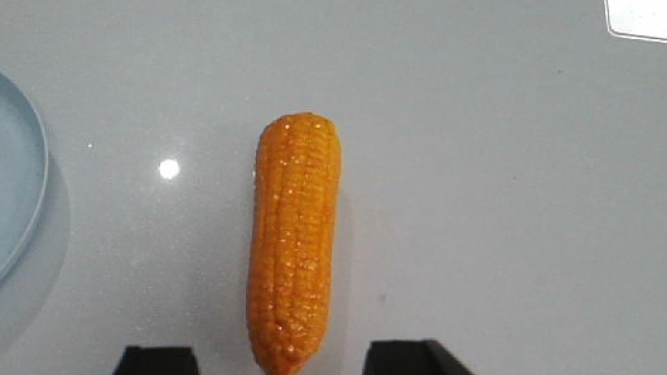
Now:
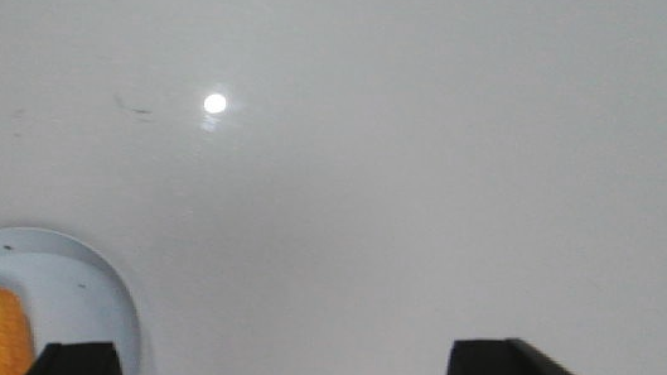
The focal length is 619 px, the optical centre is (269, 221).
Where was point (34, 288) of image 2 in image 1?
out of view
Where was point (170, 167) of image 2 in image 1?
[79, 1]
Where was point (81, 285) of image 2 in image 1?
out of view
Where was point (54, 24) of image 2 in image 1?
out of view
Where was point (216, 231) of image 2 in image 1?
[132, 55]
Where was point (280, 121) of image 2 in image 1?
out of view
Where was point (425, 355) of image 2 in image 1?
[378, 153]
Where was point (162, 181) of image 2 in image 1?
[70, 14]
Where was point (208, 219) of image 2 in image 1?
[123, 45]
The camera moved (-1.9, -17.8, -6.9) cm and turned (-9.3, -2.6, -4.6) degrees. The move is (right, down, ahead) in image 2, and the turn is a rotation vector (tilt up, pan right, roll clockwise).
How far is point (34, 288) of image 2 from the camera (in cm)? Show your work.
Match in image 1: out of view, so can't triangulate
Depth ~ 42.9 cm
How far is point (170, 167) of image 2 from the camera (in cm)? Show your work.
Match in image 1: (79, 1)
Lens distortion: small
With the camera's turn undone = (79, 1) rotated by (9.3, 2.6, 4.6) degrees = (119, -131)
Parallax in y = -131 - 167 = -298 px
Pixels from centre = -131 - 221 = -352 px
Depth = (focal length * move down - pixels from centre * move ahead) / parallax = (619 * (-17.8) - (-352) * (-6.9)) / (-298) = (-11018.2 - 2428.8) / (-298) = -13447 / (-298) = 45.1 cm
